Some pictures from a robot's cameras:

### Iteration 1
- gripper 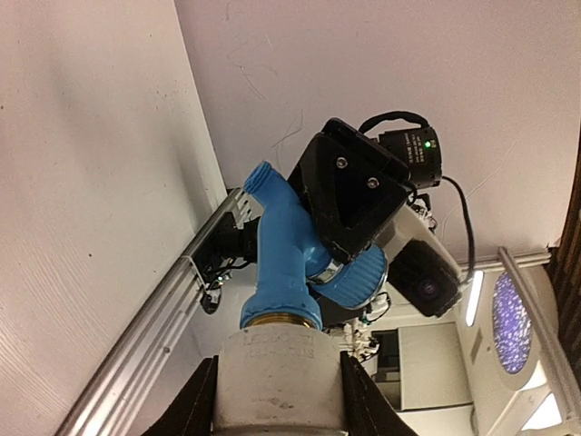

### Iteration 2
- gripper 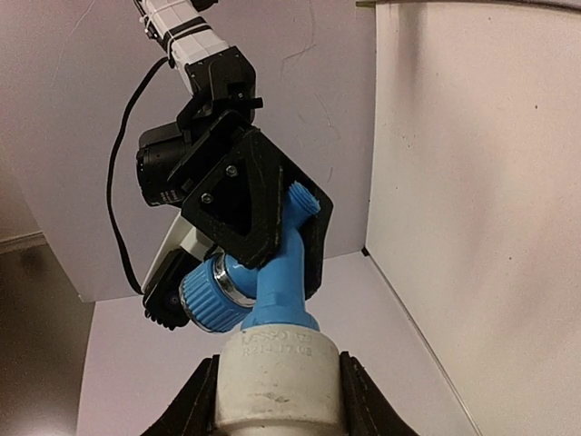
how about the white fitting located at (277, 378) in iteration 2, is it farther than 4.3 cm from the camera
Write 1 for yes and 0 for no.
1
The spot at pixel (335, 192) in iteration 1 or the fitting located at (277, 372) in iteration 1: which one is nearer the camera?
the fitting located at (277, 372) in iteration 1
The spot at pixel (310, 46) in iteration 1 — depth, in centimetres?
61.2 cm
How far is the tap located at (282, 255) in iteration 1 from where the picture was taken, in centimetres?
11.3 cm
